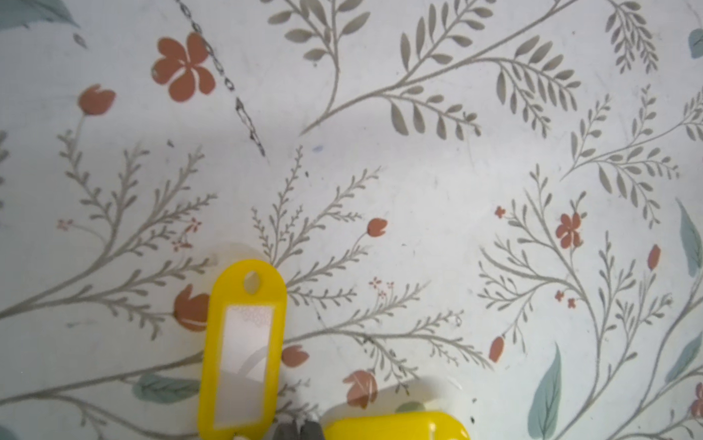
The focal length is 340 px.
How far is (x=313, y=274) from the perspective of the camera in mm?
99

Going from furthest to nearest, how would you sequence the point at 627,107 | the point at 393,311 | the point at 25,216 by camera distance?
the point at 627,107, the point at 393,311, the point at 25,216

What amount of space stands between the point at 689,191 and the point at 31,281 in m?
0.241

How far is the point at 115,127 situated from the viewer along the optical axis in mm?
80

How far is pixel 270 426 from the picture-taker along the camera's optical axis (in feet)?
0.298

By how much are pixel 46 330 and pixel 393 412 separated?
0.101 metres

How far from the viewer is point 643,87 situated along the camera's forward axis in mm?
161

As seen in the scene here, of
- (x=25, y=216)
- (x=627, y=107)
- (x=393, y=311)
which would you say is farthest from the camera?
(x=627, y=107)

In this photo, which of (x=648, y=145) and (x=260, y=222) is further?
(x=648, y=145)

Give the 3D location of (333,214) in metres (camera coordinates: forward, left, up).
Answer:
(0.103, 0.006, 0.001)

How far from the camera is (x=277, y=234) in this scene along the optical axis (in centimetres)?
9.5

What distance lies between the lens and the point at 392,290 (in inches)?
4.33

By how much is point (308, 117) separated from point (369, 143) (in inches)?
0.81

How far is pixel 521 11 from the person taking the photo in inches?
5.36

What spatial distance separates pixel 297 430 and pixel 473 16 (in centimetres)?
13.5

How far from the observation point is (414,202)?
115 mm

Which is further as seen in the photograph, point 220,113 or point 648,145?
point 648,145

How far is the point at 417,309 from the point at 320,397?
41mm

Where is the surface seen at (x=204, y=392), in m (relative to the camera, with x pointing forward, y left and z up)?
(0.082, 0.039, -0.043)

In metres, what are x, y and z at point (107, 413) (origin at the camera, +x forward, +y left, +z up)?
(0.075, 0.062, -0.046)

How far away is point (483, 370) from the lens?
0.123 m

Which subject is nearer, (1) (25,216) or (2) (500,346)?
(1) (25,216)

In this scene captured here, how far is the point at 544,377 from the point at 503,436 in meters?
0.026
